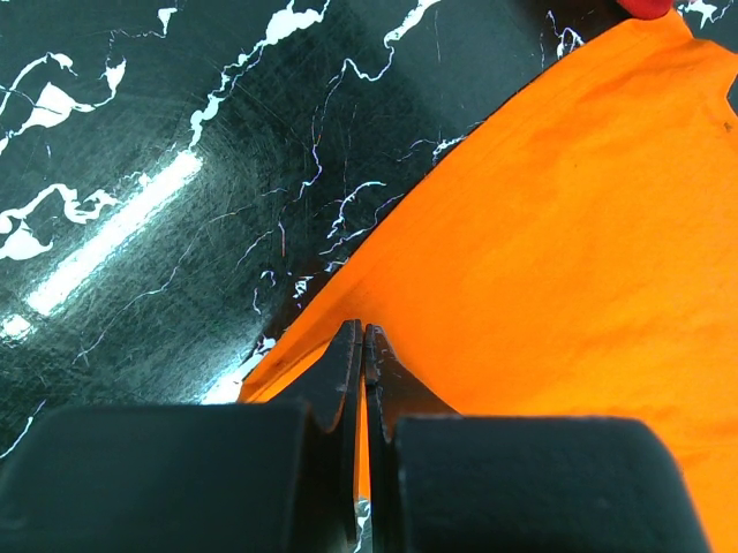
1. camera to the spot at pixel (268, 371) distance pls
I need it in inches. Reply in plain English.
It's about 9.2 inches away.
2. Identify whichever of the spot at pixel (251, 164) and the spot at pixel (622, 304) lies farther from the camera. Reply in plain English.
Probably the spot at pixel (622, 304).
3. How far would I have to move to get from the spot at pixel (246, 301) to the spot at pixel (268, 371) in a straight line, in inches? Reply in plain English.
approx 1.5 inches
